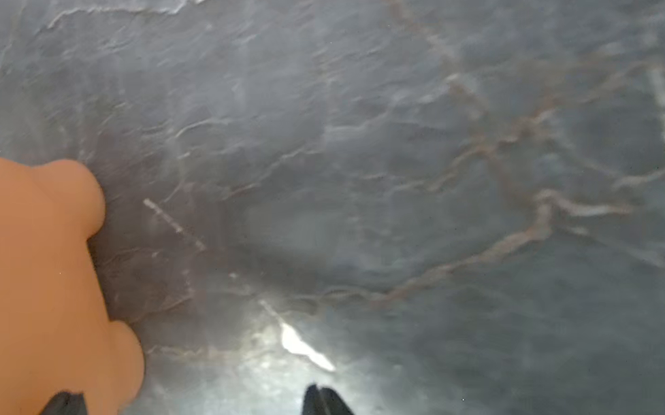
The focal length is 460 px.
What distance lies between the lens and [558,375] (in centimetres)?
11.7

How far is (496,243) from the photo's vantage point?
0.114 m

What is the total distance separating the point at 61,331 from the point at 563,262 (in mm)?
110

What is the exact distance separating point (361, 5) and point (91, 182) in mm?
92

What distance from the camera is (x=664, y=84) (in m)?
0.103

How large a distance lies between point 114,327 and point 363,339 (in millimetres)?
73

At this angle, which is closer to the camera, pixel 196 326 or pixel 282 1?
pixel 282 1

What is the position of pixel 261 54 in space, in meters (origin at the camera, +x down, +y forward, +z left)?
(-0.037, 0.116, 0.018)

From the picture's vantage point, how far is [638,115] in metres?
0.105

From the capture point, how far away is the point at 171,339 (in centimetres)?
13.7

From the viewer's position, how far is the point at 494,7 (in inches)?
4.14

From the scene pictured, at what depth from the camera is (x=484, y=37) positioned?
10.7 cm

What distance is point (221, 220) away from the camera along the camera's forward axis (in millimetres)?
127

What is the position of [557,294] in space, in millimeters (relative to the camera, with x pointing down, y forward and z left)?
(16, 114, -43)

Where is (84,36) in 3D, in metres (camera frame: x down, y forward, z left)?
(-0.050, 0.126, 0.077)

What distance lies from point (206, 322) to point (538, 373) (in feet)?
0.258

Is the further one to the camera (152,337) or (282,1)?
(152,337)

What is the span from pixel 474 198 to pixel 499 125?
0.015 meters

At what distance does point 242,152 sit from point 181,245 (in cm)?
3.3

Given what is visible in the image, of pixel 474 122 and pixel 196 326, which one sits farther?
pixel 196 326

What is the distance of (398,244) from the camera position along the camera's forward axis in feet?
0.387
